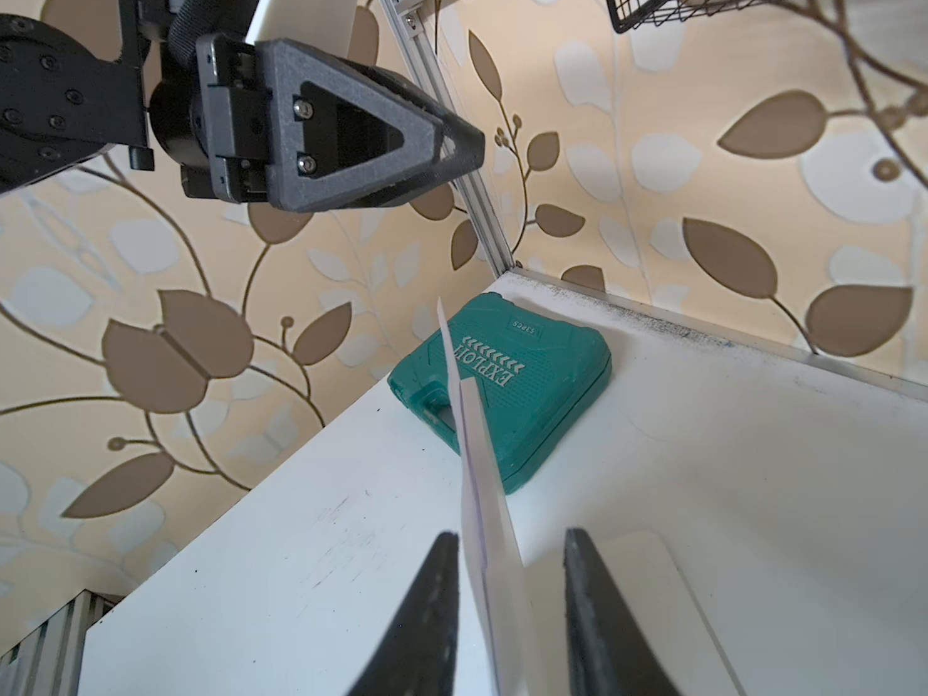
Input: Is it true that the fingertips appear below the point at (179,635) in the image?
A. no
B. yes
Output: A
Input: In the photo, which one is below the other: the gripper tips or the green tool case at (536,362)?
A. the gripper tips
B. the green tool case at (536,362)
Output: A
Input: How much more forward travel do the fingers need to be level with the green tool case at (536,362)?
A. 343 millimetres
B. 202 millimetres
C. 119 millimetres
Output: A
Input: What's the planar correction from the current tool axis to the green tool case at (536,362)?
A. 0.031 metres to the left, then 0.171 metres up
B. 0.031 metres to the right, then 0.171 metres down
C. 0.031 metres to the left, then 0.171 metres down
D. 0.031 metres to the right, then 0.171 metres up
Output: B
